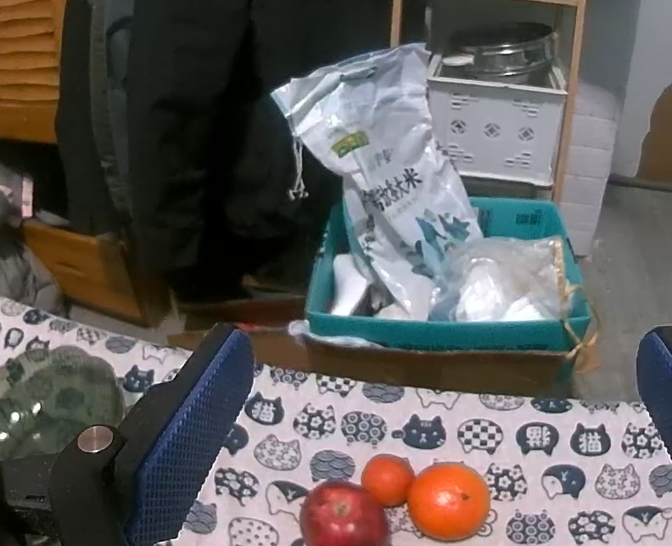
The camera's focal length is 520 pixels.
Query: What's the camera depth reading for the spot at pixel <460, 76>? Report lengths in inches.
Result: I'd say 32.3 inches.
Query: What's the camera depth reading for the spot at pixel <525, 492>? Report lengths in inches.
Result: I'd say 16.4 inches.
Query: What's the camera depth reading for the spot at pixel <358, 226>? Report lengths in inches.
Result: I'd say 27.0 inches.
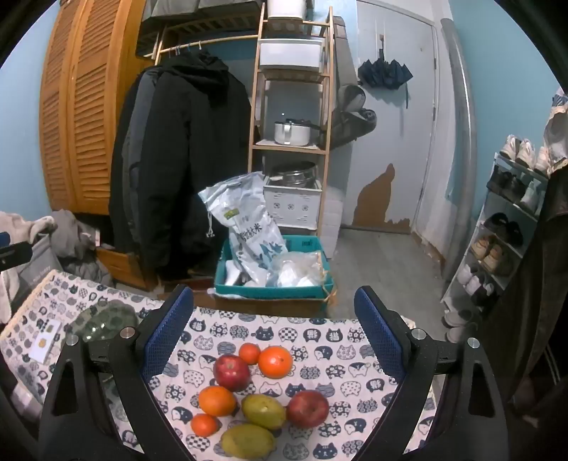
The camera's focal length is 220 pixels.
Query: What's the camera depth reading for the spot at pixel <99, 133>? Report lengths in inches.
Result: I'd say 24.1 inches.
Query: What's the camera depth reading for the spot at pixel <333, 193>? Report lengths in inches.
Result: I'd say 45.3 inches.
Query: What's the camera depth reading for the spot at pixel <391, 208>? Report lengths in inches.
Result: I'd say 64.8 inches.
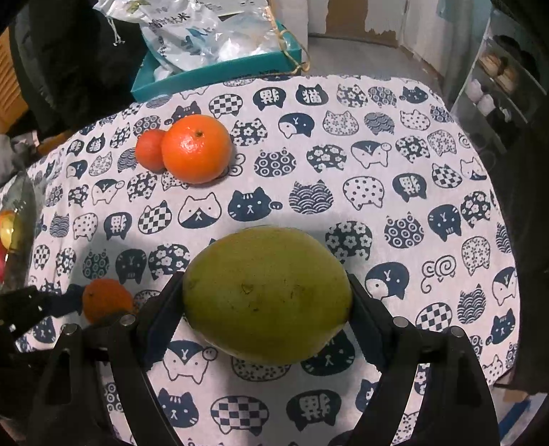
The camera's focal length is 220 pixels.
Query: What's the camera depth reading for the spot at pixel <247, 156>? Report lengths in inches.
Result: I'd say 8.7 inches.
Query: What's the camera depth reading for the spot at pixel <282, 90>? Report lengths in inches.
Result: I'd say 9.1 inches.
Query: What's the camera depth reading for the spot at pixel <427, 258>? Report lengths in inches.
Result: I'd say 6.3 inches.
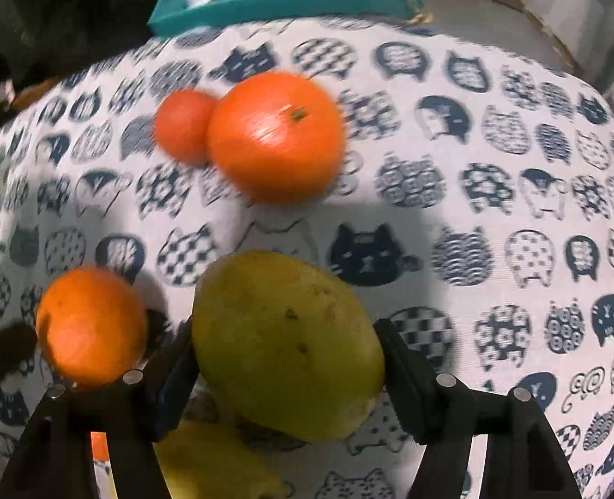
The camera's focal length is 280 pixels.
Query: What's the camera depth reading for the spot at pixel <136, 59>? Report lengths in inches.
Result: I'd say 6.6 inches.
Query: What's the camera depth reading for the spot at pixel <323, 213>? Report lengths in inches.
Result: I'd say 6.0 inches.
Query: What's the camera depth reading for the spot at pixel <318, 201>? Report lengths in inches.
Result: I'd say 6.1 inches.
